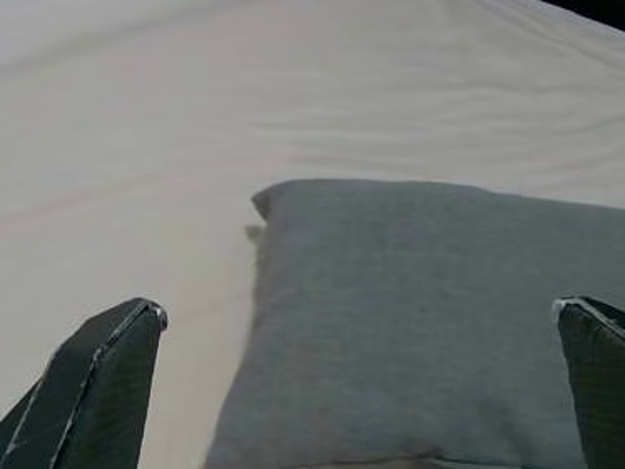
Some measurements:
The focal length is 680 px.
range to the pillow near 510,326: 0.40 metres
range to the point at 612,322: 0.10 metres
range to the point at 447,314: 0.40 metres
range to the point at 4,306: 0.52 metres
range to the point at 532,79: 0.83 metres
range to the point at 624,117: 0.79 metres
